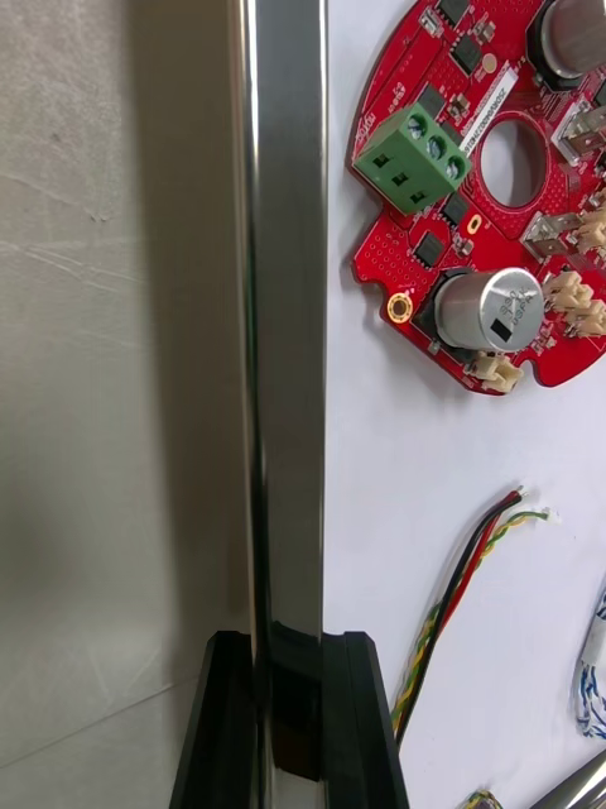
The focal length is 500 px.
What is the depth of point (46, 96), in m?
0.07
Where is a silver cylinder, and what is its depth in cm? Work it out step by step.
Location: (511, 307)
Opposite edges: (436, 310), (543, 310)
Apparent size = 543 - 436 = 107 px
True size: about 2.0 cm
Distance from the camera = focal length * true size / apparent size = 500 * 2.0 / 107 = 9.3 cm
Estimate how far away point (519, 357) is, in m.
0.12
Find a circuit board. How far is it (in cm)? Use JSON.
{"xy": [495, 77], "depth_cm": 10.0}
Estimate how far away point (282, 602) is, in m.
0.08
